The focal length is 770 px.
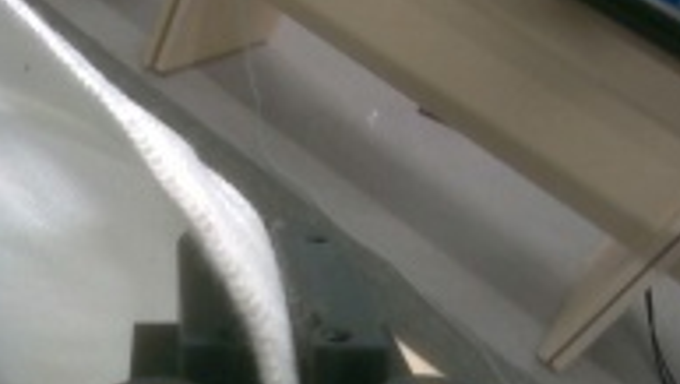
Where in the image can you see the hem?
(174, 199)

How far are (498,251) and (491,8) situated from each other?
0.807m

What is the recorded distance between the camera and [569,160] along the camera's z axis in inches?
67.74

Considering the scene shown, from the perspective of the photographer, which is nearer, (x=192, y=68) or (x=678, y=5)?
(x=678, y=5)

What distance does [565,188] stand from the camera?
68.65 inches

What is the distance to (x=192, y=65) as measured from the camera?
221.5 cm

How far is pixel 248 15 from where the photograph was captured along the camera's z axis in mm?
2288

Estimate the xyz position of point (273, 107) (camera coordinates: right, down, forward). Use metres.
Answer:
(-0.202, -0.247, 2.262)

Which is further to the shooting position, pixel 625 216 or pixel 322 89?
pixel 322 89

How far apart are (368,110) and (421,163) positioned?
0.249 meters

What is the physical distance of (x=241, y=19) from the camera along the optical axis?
7.451 feet

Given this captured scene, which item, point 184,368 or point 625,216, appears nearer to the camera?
point 184,368

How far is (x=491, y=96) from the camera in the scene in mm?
1739

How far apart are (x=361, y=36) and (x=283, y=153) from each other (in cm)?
42.7

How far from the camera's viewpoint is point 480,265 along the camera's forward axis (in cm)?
215.2

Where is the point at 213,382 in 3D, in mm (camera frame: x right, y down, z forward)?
(-13, 20, 80)

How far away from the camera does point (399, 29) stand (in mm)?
1776

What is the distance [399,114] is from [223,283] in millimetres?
2546
